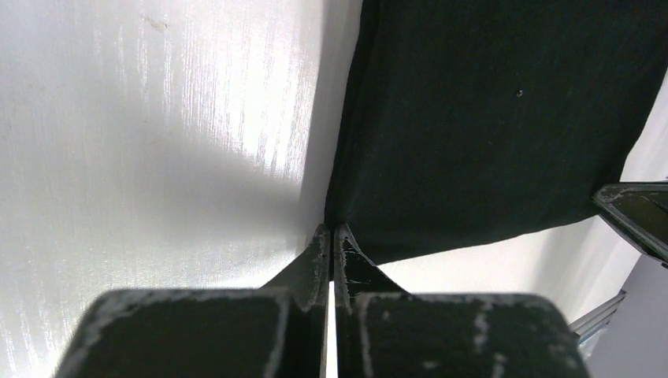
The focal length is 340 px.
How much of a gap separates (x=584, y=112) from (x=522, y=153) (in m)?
0.063

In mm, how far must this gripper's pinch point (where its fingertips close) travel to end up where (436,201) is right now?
60

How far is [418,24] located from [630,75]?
205 mm

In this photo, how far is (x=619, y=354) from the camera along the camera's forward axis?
0.667 metres

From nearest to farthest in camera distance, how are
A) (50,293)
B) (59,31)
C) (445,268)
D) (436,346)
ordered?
1. (436,346)
2. (59,31)
3. (50,293)
4. (445,268)

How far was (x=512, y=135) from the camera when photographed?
187 mm

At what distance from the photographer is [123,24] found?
86 mm

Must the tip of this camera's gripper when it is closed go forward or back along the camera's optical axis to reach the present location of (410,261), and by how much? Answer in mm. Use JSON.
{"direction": "forward", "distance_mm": 45}

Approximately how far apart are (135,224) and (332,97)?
0.080 metres

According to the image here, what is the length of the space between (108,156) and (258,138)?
0.045 m

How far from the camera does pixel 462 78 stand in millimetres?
149

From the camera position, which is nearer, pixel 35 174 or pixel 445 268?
pixel 35 174

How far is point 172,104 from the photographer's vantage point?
0.100 m

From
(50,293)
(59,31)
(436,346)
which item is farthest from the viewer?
(50,293)

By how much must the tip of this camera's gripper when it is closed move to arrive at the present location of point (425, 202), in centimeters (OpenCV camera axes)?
(4.7, -1.2, 2.1)

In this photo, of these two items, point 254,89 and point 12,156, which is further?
point 254,89

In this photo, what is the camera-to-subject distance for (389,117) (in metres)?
0.136

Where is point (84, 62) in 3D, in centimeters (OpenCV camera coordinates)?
(-6.4, -3.2, 8.5)

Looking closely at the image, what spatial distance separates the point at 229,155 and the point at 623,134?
0.303m

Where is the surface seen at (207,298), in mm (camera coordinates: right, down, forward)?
(-13, 11, 35)

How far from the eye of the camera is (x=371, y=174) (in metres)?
0.143

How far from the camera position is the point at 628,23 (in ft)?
0.677

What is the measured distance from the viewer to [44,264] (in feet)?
0.320

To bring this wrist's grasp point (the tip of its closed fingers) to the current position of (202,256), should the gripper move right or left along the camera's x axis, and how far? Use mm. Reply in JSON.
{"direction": "left", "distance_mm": 48}

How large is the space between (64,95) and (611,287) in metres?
0.735

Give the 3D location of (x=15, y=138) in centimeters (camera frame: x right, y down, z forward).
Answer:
(-8.0, -1.3, 8.4)
